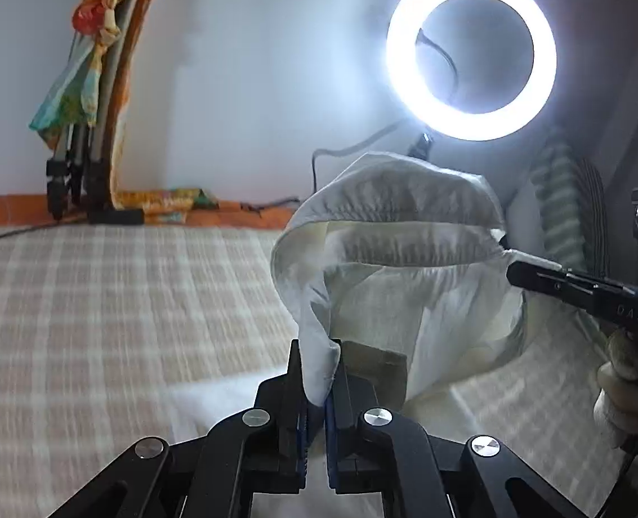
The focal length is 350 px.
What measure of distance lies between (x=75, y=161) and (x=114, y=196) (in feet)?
0.214

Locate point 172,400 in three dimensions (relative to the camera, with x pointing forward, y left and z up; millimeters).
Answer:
(211, 100, -96)

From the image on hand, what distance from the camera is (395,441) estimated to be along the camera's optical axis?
65 millimetres

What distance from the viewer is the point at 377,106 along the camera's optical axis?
1.599ft

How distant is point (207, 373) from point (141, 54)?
13.39 inches

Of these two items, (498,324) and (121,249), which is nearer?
(498,324)

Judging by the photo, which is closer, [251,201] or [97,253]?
[97,253]

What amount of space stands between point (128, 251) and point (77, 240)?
0.058 m

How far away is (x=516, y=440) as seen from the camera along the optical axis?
28.8 cm

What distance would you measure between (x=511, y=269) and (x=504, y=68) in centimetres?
42.7

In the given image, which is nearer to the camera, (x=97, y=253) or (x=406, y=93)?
(x=97, y=253)

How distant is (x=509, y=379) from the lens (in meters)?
0.379

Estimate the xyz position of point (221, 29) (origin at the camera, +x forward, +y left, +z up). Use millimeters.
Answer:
(331, 112, 265)

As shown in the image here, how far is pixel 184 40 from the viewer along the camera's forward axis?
0.321m

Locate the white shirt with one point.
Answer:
(412, 280)

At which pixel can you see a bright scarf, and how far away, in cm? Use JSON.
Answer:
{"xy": [97, 54], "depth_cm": 23.6}

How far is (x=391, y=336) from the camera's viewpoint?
0.476ft

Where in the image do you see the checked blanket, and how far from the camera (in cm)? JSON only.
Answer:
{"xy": [58, 336], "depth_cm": 20.6}

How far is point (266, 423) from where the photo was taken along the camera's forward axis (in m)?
0.073

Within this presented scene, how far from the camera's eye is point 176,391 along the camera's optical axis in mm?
219
